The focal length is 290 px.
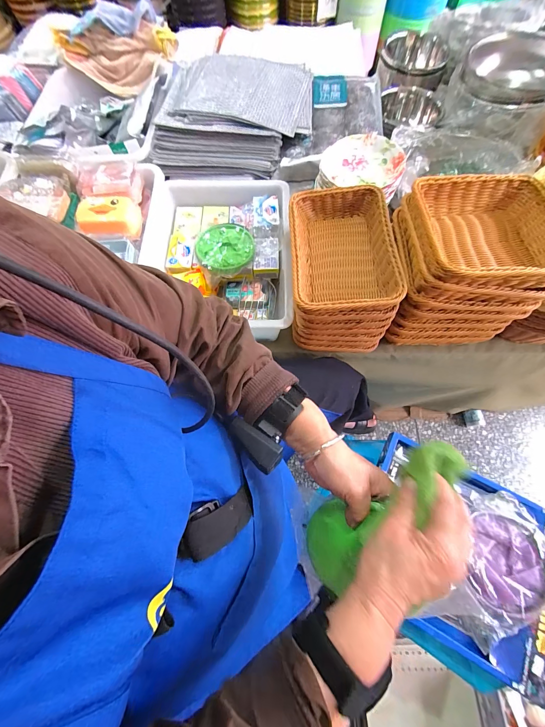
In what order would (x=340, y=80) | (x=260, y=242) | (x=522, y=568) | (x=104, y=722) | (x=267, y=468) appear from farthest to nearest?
(x=340, y=80) → (x=260, y=242) → (x=522, y=568) → (x=267, y=468) → (x=104, y=722)

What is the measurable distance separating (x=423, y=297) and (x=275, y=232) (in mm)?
369

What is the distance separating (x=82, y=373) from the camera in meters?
0.168

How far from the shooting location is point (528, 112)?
27.08 inches

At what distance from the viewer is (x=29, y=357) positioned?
148mm

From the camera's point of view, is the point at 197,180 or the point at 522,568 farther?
the point at 197,180

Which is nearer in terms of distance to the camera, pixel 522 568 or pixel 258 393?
pixel 258 393

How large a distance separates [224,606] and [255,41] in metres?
1.512

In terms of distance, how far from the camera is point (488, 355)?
0.667 meters

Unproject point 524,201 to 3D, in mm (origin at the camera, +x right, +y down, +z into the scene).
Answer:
(476, -307, 541)

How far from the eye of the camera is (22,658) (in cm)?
11.8

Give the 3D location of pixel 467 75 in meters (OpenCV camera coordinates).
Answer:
(0.517, -0.764, 0.759)

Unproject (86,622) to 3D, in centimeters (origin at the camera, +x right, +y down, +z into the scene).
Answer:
(-9.0, 12.5, 13.8)

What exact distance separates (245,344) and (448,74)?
1.232m

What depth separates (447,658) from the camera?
0.443 m

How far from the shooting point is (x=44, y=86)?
921mm

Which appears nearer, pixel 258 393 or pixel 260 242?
pixel 258 393

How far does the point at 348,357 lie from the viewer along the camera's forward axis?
26.92 inches

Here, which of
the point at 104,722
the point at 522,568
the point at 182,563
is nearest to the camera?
the point at 104,722

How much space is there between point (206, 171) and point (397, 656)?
1302mm

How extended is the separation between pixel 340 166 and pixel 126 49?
81.4 centimetres

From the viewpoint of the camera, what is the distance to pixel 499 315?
1.688 feet

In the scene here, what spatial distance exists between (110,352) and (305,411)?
0.206 metres
